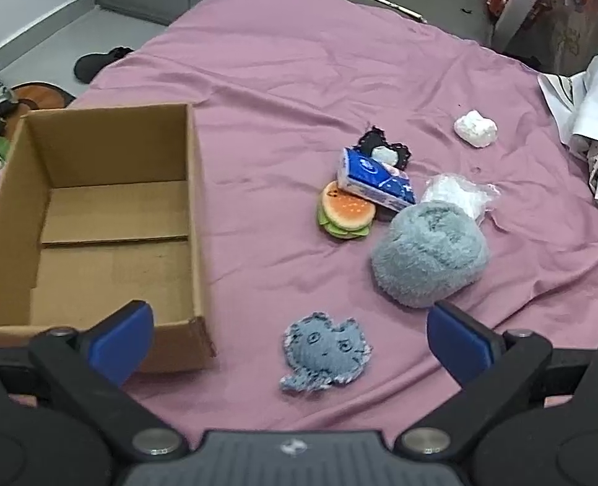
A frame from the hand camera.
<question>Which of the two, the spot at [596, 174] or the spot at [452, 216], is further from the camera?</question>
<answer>the spot at [596, 174]</answer>
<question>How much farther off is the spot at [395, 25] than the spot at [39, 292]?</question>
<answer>0.313 meters</answer>
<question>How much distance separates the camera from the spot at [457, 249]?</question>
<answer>0.333 meters</answer>
